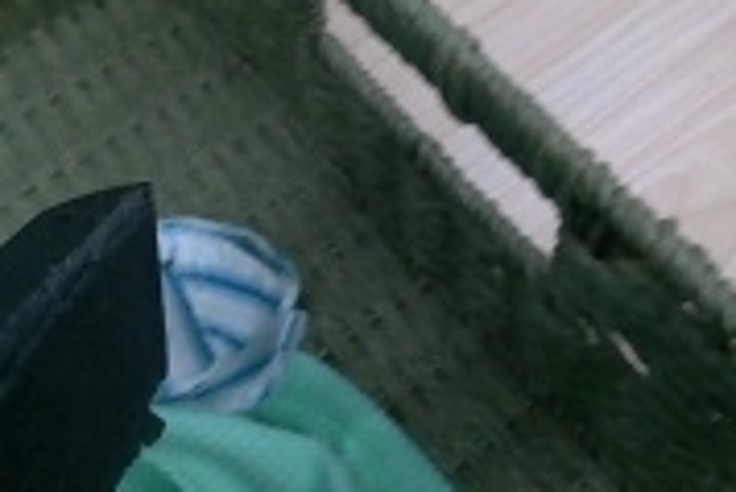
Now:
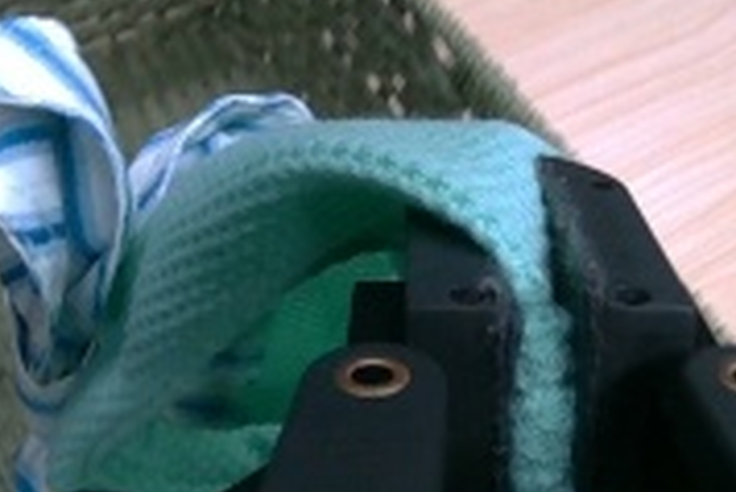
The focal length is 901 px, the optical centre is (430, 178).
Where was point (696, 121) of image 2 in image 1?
out of view
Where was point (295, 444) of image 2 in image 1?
on the gripper
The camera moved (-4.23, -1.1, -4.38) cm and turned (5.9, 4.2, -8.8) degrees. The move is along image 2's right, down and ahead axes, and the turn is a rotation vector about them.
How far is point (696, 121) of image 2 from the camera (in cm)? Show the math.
Same point in image 1: out of view, so can't triangulate
Estimated depth: about 39.3 cm
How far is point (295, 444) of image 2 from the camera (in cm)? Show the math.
Same point in image 1: it moves with the camera, so can't triangulate
Estimated depth: about 6.4 cm
